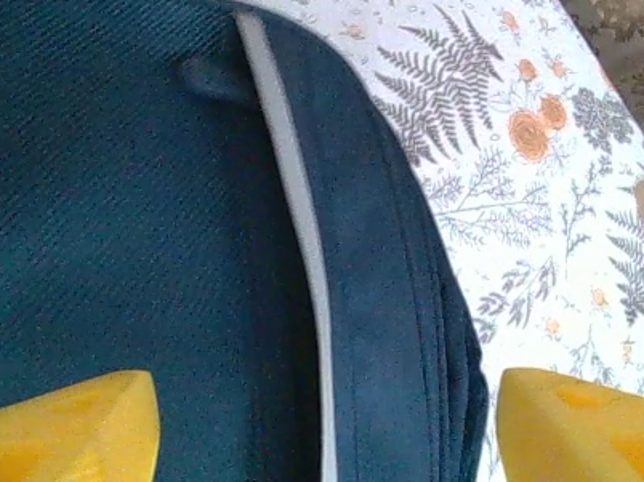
* **the fabric seen at (119, 200) horizontal side vs hand:** Left
* **gripper advance to level with the fabric seen at (119, 200):** 87 millimeters
